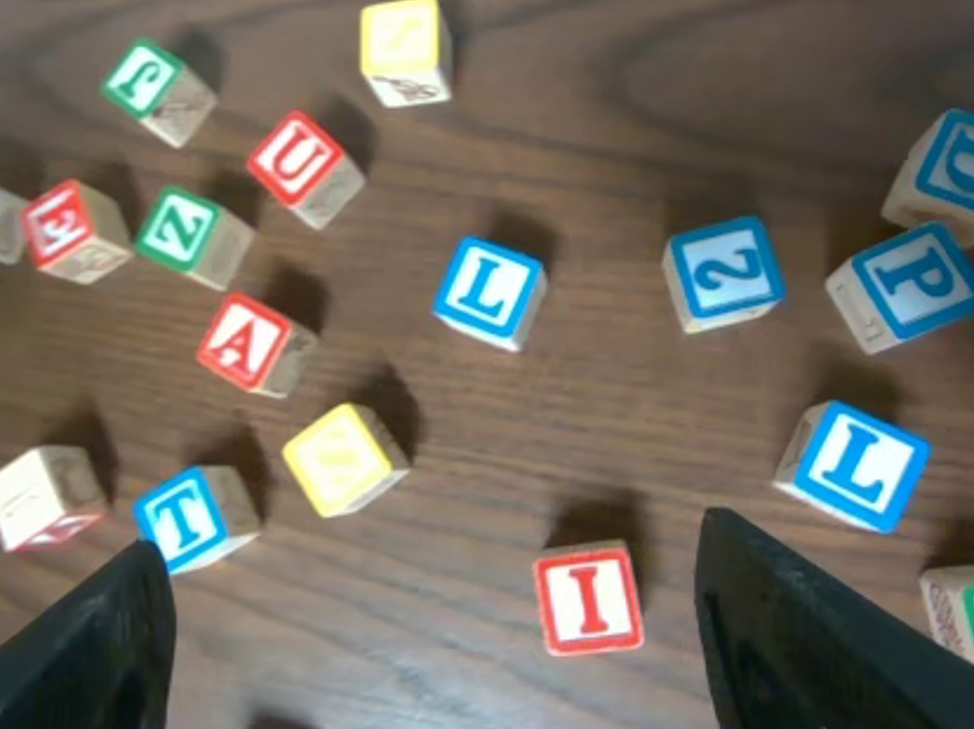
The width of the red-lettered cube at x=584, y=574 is 3.0 cm.
